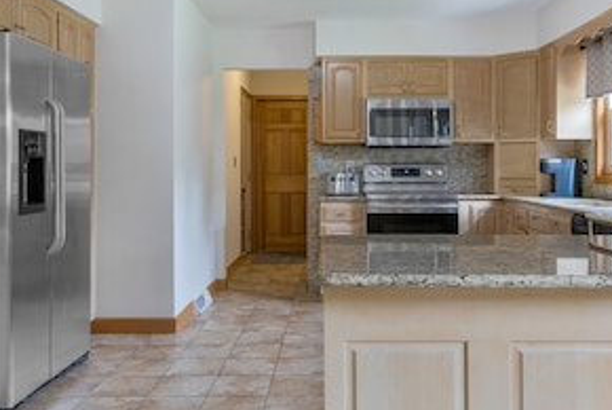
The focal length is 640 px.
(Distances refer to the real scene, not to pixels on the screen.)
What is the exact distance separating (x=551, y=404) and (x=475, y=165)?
4.40 metres

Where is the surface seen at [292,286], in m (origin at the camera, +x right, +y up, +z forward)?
(-0.13, -0.77, 6.15)

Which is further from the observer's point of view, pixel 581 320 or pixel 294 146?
pixel 294 146

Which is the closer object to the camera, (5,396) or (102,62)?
(5,396)

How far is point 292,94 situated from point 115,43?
13.7 feet

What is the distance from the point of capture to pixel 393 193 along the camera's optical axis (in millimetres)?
5318

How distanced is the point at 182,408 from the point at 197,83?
2.87 meters

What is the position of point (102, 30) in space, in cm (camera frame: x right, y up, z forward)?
(-139, 119, 437)

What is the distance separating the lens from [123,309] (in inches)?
172

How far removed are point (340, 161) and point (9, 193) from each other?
3.46m

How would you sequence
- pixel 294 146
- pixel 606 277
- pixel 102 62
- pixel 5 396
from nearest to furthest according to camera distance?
pixel 606 277
pixel 5 396
pixel 102 62
pixel 294 146

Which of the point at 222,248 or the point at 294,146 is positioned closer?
the point at 222,248

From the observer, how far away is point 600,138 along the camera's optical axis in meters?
4.83

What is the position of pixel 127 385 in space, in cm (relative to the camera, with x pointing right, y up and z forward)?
(-93, -94, 337)

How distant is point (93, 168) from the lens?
4315mm

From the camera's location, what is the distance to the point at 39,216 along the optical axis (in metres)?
3.05

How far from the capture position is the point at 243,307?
5229mm

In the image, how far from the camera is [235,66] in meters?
5.84

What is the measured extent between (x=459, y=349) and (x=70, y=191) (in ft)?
8.23

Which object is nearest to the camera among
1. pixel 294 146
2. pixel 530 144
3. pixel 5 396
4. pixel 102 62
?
pixel 5 396

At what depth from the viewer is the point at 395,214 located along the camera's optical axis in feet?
17.1

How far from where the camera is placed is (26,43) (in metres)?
2.90

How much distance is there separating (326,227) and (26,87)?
2976mm
